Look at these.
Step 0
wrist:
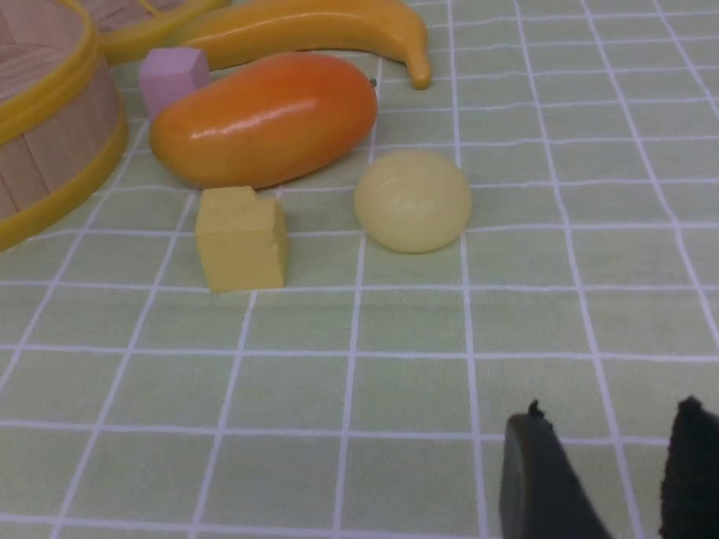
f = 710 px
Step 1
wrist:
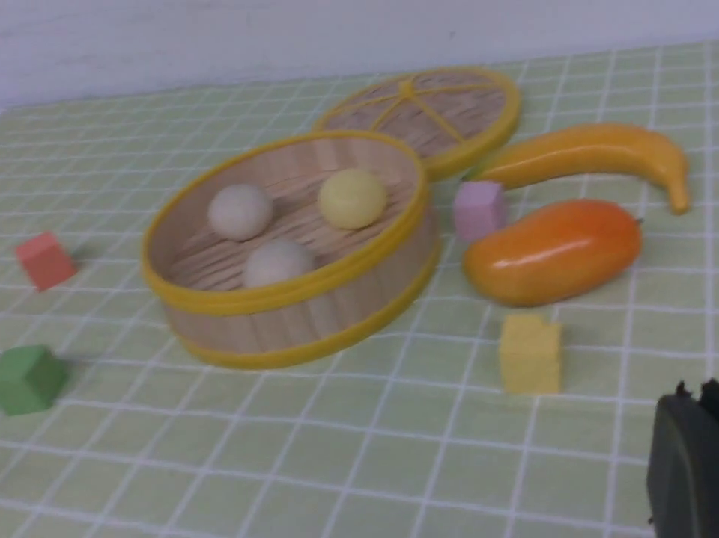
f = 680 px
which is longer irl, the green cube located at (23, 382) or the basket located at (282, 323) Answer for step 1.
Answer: The basket.
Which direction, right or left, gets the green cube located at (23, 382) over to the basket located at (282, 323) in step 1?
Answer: Right.
